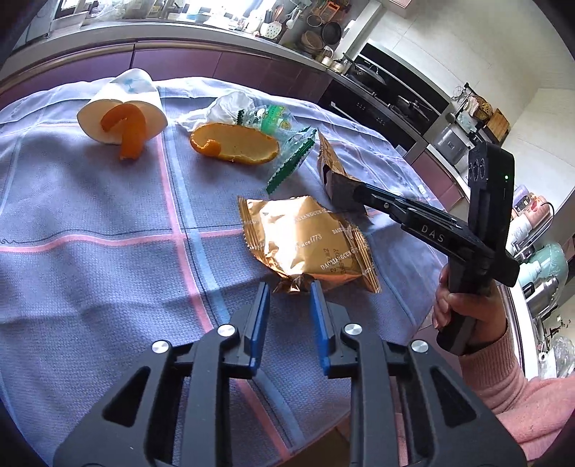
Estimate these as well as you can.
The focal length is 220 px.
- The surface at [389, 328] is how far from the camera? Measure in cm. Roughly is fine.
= 17
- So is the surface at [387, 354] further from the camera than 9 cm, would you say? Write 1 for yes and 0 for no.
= 0
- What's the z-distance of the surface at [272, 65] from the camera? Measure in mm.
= 841
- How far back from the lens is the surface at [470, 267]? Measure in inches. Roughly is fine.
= 5
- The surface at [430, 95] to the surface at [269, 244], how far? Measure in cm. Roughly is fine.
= 204
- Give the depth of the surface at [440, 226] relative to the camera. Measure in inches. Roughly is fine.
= 5
